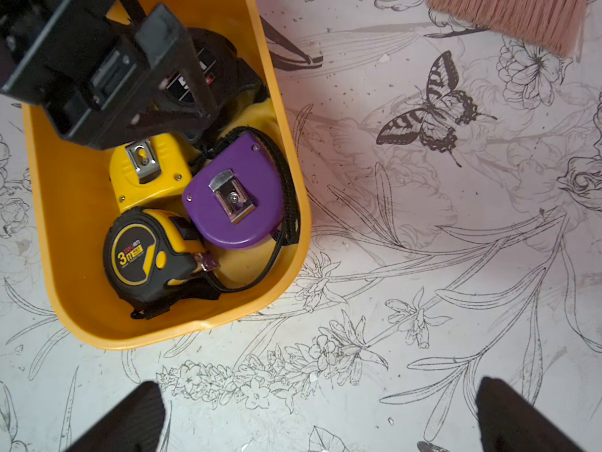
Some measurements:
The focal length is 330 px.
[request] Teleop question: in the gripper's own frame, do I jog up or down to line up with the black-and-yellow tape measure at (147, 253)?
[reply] To aim directly at the black-and-yellow tape measure at (147, 253), the end effector must shift, in its own frame, down.
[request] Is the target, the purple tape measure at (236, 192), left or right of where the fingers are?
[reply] For the purple tape measure at (236, 192), it's left.
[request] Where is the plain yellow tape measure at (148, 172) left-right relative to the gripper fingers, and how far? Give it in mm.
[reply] Around 128 mm to the left.
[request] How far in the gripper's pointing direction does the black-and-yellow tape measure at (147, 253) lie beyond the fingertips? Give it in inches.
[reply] About 4.8 in.
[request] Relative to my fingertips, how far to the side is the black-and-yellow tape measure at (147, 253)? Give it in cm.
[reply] That's 11.6 cm to the left.
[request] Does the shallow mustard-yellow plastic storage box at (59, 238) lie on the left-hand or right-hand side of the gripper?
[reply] Left, I think.
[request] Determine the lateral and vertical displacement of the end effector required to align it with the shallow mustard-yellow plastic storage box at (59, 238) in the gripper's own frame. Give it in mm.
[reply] Move the gripper 165 mm to the left and 20 mm down.
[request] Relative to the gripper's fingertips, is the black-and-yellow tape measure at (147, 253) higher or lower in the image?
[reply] In the image, the black-and-yellow tape measure at (147, 253) appears higher than the gripper's fingertips.
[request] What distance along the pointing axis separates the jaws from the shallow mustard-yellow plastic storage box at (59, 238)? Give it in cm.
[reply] Around 11.6 cm forward.
